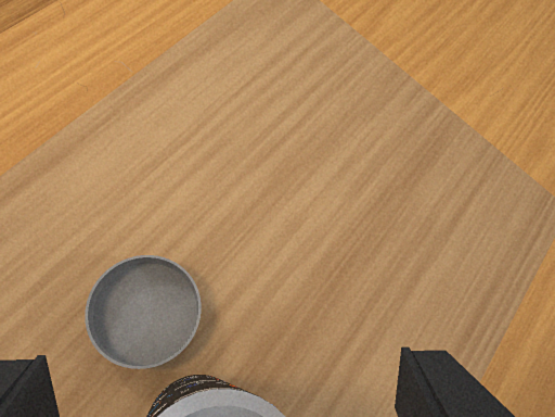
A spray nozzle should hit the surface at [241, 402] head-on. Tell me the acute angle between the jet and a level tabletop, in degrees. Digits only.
47
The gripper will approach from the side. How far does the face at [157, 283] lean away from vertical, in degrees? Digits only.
90
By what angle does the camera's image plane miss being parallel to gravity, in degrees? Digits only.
67
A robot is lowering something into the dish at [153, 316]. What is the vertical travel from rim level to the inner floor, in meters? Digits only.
0.015
